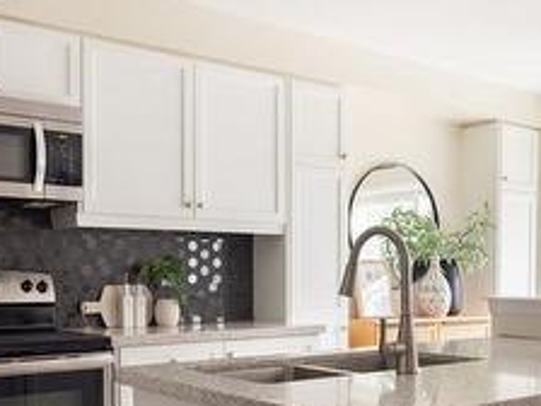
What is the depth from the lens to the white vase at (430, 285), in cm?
517.6
